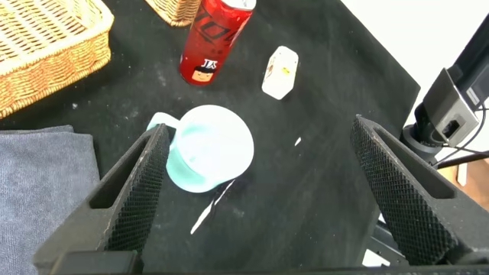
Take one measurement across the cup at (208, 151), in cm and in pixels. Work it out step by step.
True size ≈ 7.6 cm
Opposite edges: (189, 110), (223, 182)
Size in pixels = √((223 - 189)² + (182 - 110)²) = 80 px
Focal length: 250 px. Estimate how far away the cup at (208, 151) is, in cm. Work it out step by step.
Distance from the camera = focal length × true size / size in pixels = 250 × 7.6 / 80 = 23.8 cm
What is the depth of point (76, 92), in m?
0.29
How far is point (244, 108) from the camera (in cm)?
39.5
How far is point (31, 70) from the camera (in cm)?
23.5
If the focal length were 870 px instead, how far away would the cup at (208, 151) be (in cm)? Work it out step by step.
Distance from the camera = focal length × true size / size in pixels = 870 × 7.6 / 80 = 82.7 cm
